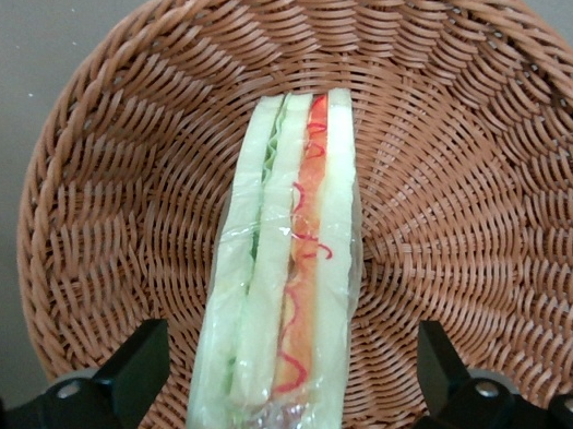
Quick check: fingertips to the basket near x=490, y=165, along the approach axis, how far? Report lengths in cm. ~7.2 cm.
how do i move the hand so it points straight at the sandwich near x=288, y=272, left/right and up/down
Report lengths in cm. Left 0.1 cm, up 2.7 cm.
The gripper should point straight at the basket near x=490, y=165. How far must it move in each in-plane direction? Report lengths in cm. Right 10.0 cm, up 5.5 cm.
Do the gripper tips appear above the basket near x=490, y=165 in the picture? No.
